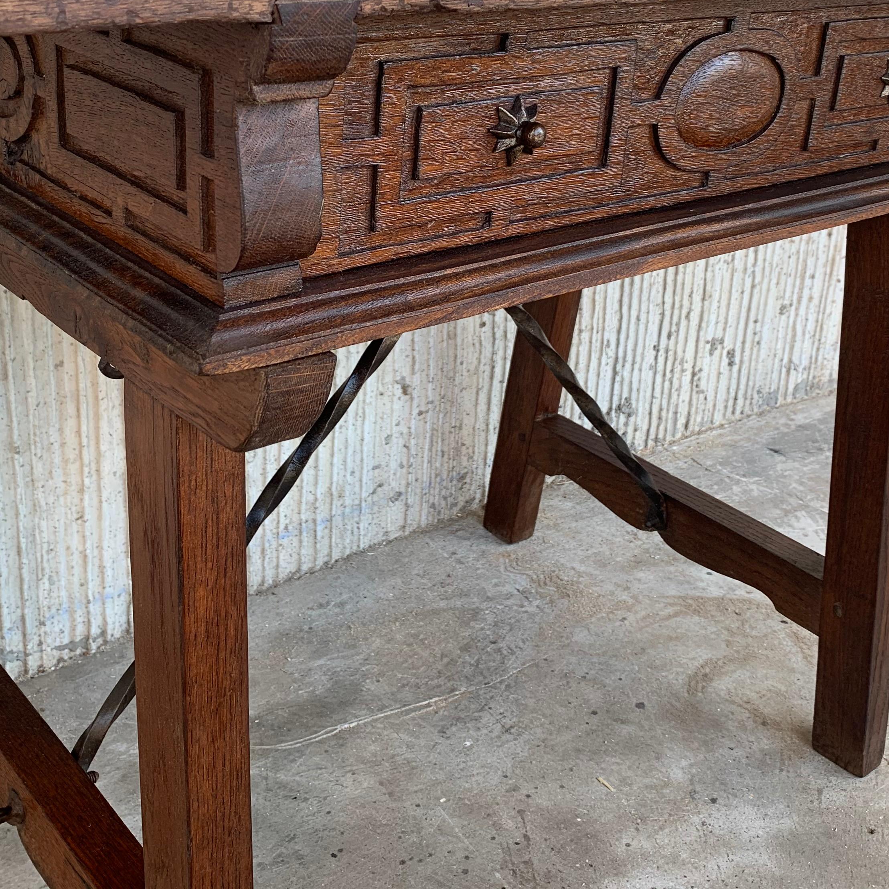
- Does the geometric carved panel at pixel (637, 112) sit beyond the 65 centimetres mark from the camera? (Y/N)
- Y.
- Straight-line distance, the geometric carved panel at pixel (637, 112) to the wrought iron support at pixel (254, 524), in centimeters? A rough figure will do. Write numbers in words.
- Forty-five centimetres.
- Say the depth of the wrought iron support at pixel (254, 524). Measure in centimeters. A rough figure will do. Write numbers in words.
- One hundred thirty-eight centimetres.
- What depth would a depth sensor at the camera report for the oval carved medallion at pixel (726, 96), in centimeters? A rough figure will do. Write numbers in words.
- One hundred thirty centimetres.
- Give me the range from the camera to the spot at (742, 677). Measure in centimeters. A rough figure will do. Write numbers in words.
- One hundred eighty-nine centimetres.
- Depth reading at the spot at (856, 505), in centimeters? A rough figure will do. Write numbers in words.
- One hundred seventy centimetres.
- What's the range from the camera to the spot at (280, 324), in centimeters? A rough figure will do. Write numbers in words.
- One hundred seven centimetres.
